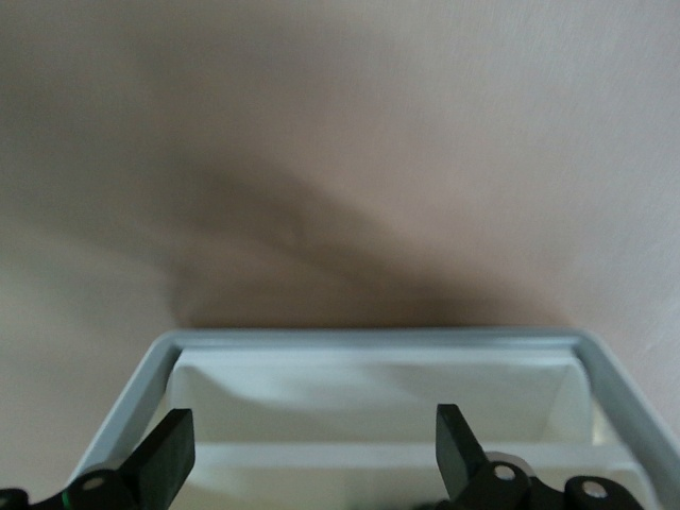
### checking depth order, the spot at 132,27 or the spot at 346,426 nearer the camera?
the spot at 132,27

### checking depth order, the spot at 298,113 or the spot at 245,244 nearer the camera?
the spot at 298,113

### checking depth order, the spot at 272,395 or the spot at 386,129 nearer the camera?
the spot at 386,129

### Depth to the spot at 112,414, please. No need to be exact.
about 22 cm

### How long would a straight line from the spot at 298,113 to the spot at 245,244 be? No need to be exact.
about 8 cm

